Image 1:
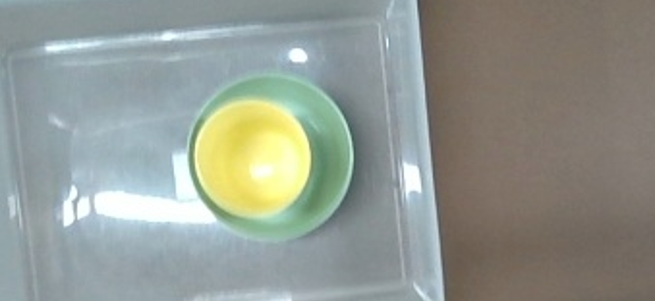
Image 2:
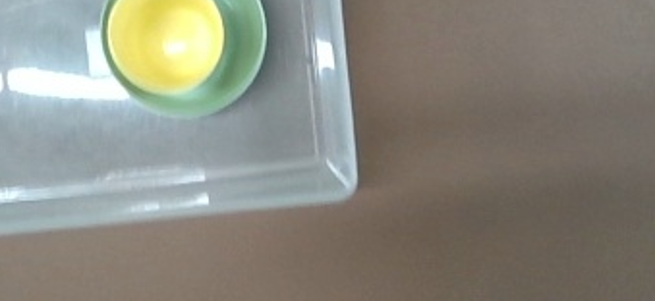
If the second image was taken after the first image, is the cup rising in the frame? yes
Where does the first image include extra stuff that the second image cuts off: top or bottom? top
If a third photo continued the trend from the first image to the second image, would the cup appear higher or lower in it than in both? higher
